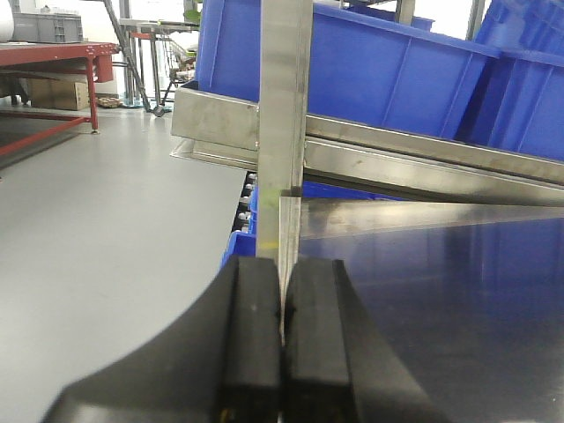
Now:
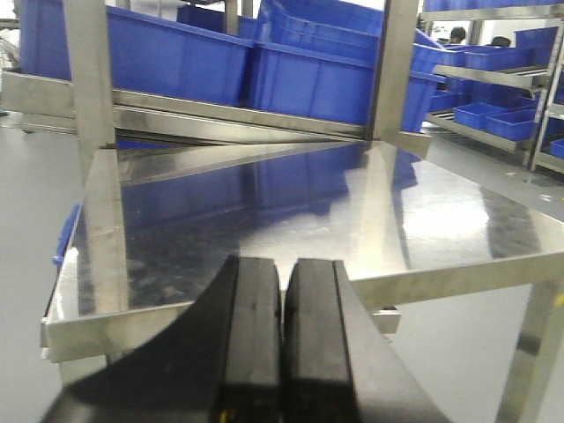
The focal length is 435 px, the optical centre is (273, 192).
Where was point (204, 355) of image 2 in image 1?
on the gripper
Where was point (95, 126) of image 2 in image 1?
[279, 164]
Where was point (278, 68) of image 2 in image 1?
[540, 88]
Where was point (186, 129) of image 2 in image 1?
[395, 174]
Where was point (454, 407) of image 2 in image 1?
out of view
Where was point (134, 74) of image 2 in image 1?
[328, 93]
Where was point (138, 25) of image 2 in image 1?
[344, 28]
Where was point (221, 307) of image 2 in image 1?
on the gripper
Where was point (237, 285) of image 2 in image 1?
on the gripper
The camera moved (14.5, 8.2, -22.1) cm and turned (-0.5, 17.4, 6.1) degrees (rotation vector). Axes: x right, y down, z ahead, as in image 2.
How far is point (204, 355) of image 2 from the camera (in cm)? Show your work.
In image 1: it moves with the camera, so can't triangulate
Depth by eye ≈ 7.2 cm
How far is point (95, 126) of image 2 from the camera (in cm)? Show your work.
In image 1: (279, 164)
Lens distortion: small
Without the rotation = (279, 164) rotated by (0.5, -17.4, -6.1) degrees = (140, 166)
Shift in x = 140 − 95 = 45 px
Pixels from centre = 140 − 273 = -133 px
Depth = (focal length × move right − pixels from centre × move ahead) / shift = (435 × 14.5 − (-133) × (-22.1)) / 45 = (6307.5 − 2939.3) / 45 = 3368.2 / 45 = 74.8 cm
